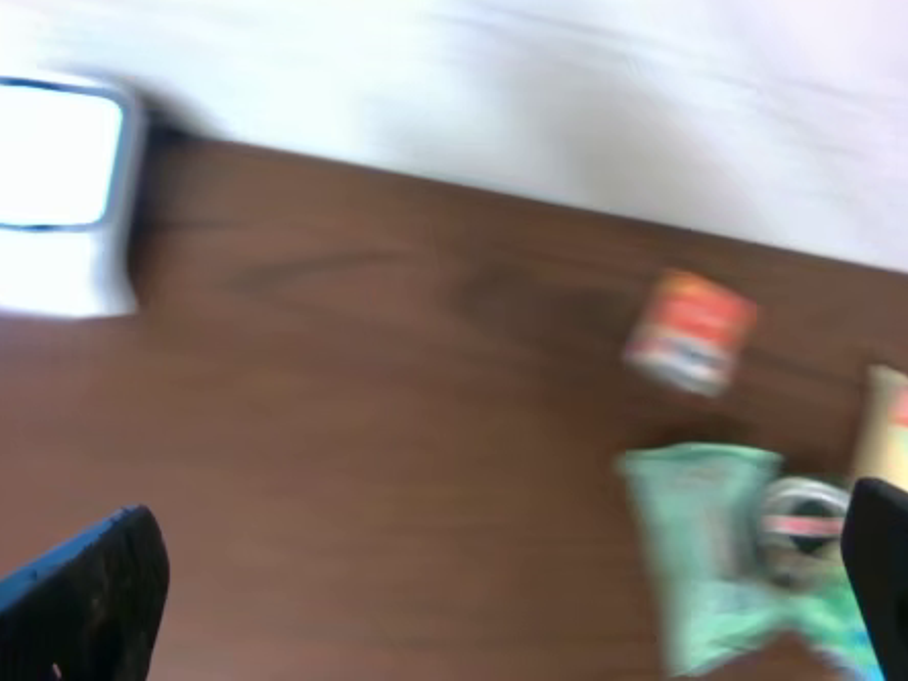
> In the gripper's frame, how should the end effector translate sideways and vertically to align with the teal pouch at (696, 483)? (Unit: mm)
120 mm to the right, 182 mm down
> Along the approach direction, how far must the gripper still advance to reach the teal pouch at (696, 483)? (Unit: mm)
~239 mm
